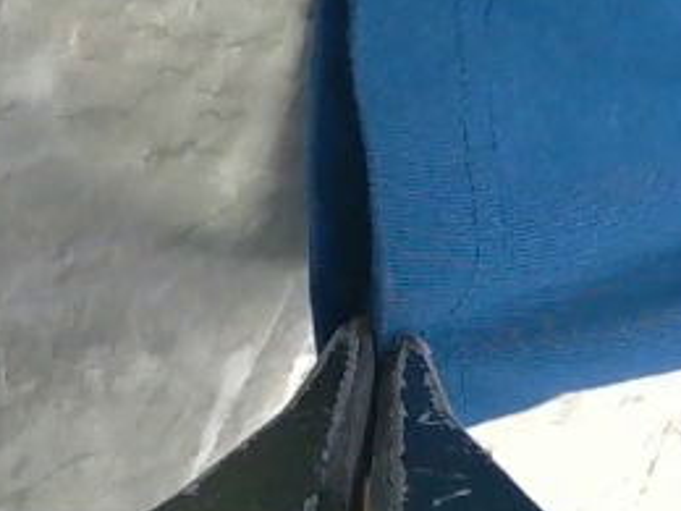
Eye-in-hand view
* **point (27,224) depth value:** 15.2 centimeters
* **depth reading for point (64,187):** 15.3 centimeters
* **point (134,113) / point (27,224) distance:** 2.2 centimeters
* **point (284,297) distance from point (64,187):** 4.8 centimeters
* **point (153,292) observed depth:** 16.9 centimeters
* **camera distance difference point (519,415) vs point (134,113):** 8.5 centimeters
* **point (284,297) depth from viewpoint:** 18.5 centimeters
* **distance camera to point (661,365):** 23.8 centimeters
